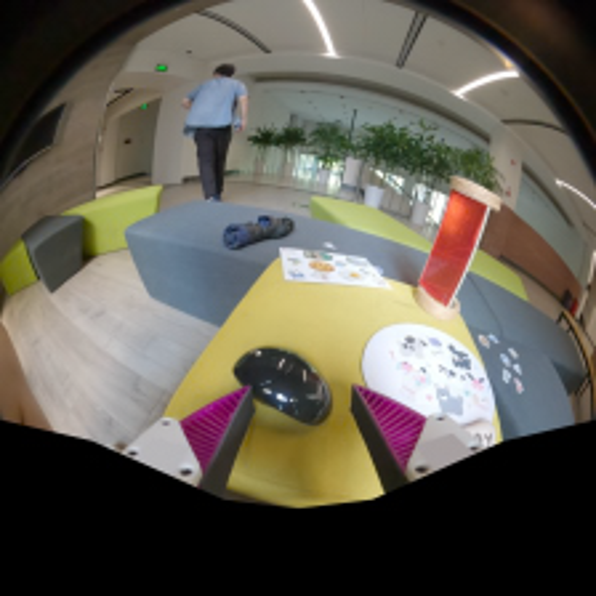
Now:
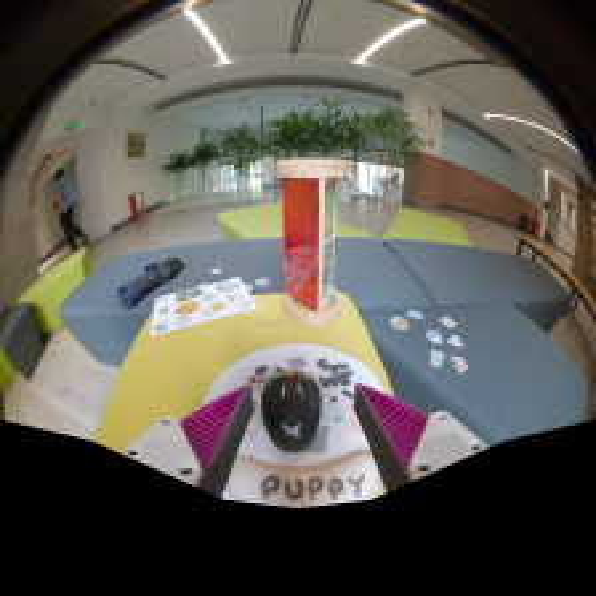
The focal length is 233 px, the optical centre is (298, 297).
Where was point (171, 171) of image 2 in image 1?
[255, 144]
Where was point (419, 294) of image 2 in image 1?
[493, 324]
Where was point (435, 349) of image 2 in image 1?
[505, 369]
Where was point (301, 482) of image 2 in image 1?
hidden
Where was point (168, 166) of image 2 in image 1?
[253, 138]
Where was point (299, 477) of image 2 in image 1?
hidden
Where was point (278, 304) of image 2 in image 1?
[407, 292]
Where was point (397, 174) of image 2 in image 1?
hidden
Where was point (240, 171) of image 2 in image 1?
[323, 164]
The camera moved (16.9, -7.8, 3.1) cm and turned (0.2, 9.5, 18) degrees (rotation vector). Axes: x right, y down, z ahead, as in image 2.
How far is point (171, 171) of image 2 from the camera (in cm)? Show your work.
Match in image 1: (255, 144)
Lens distortion: too large to triangulate
Depth by eye ≈ 501.2 cm
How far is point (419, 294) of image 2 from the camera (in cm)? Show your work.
Match in image 1: (493, 324)
Lens distortion: too large to triangulate
Depth by eye ≈ 54.9 cm
